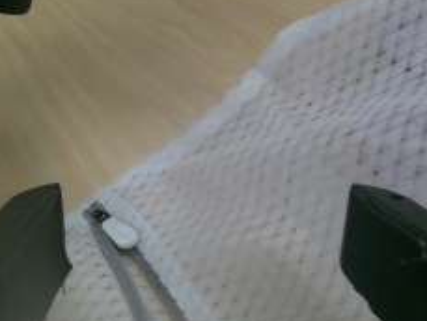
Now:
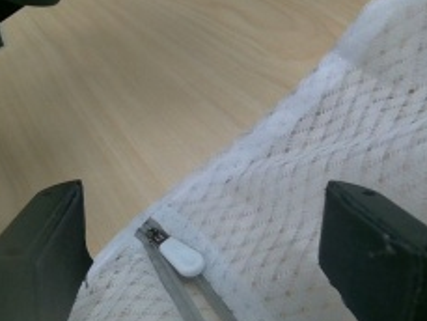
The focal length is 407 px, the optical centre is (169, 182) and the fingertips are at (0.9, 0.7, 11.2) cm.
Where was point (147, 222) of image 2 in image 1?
[93, 205]
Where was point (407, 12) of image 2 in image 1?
[307, 41]
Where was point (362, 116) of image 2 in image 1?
[271, 122]
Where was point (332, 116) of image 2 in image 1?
[250, 121]
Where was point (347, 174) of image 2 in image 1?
[252, 167]
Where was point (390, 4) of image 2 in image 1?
[296, 34]
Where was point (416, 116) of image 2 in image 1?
[310, 124]
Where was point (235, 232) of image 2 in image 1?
[166, 213]
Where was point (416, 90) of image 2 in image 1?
[313, 103]
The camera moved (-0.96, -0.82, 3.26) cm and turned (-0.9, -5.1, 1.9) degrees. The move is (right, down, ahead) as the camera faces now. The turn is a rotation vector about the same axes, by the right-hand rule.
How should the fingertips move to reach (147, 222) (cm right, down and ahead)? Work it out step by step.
Match in image 1: (93, 205)
Lens distortion: small
With the camera's turn undone = (93, 205) rotated by (0.9, 5.1, -1.9) degrees = (131, 200)
Shift in y = 200 - 222 = -22 px
Pixels from centre = 200 - 182 = 18 px
Depth = (focal length * move down - pixels from centre * move ahead) / shift = (407 * (-0.82) - 18 * 3.26) / (-22) = (-333.74 - 58.68) / (-22) = -392.42 / (-22) = 17.8 cm
Right of the camera = (x - centre x) * depth / focal length = (147 - 169) * 17.8 / 407 = -1.0 cm
Down from the camera = (y - centre y) * depth / focal length = (222 - 182) * 17.8 / 407 = 1.7 cm
Offset = (right, down, depth) - fingertips = (-1.0, 1.7, 17.8) - (0.9, 0.7, 11.2) = (-1.9, 1.0, 6.6) cm
Between the fingers? no
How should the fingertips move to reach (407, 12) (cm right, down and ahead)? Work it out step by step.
Match in image 1: (307, 41)
Lens distortion: small
With the camera's turn undone = (307, 41) rotated by (0.9, 5.1, -1.9) degrees = (345, 23)
Shift in x = 345 - 407 = -62 px
Pixels from centre = 345 - 169 = 176 px
Depth = (focal length * move right - pixels from centre * move ahead) / shift = (407 * (-0.96) - 176 * 3.26) / (-62) = (-390.72 - 573.76) / (-62) = -964.48 / (-62) = 15.6 cm
Right of the camera = (x - centre x) * depth / focal length = (407 - 169) * 15.6 / 407 = 9.1 cm
Down from the camera = (y - centre y) * depth / focal length = (12 - 182) * 15.6 / 407 = -6.5 cm
Offset = (right, down, depth) - fingertips = (9.1, -6.5, 15.6) - (0.9, 0.7, 11.2) = (8.2, -7.2, 4.4) cm
Between the fingers? no
